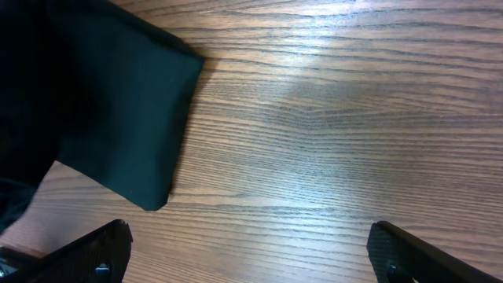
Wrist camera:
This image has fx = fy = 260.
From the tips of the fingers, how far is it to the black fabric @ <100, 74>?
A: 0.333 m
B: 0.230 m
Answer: B
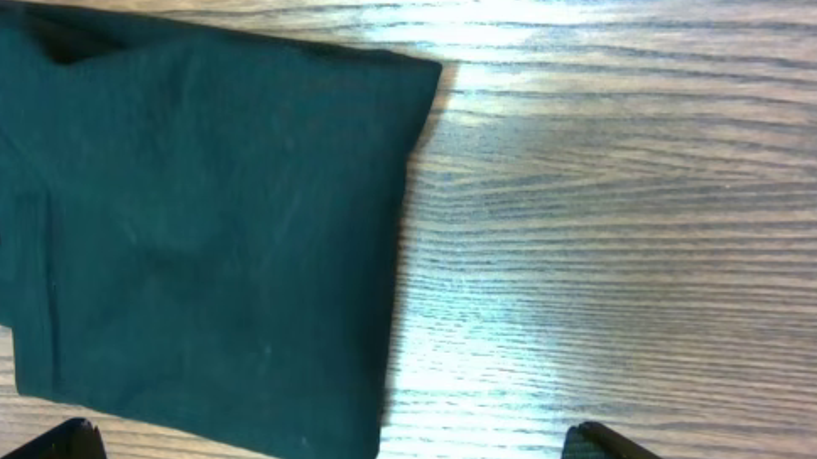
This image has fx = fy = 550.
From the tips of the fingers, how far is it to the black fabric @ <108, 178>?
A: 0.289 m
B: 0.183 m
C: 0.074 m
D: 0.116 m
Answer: B
